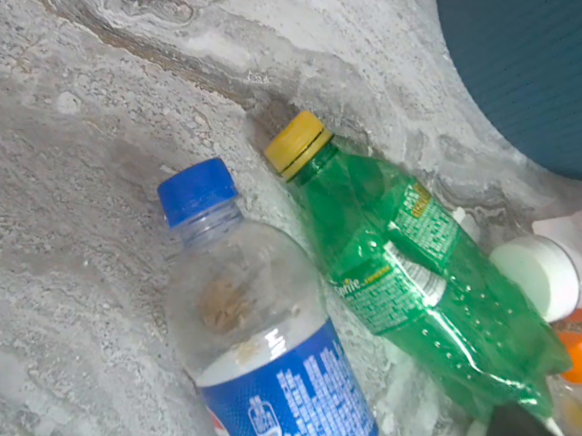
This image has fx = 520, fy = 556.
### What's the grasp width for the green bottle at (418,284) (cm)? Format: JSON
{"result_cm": 6.3}

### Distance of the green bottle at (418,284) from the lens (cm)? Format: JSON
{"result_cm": 21.6}

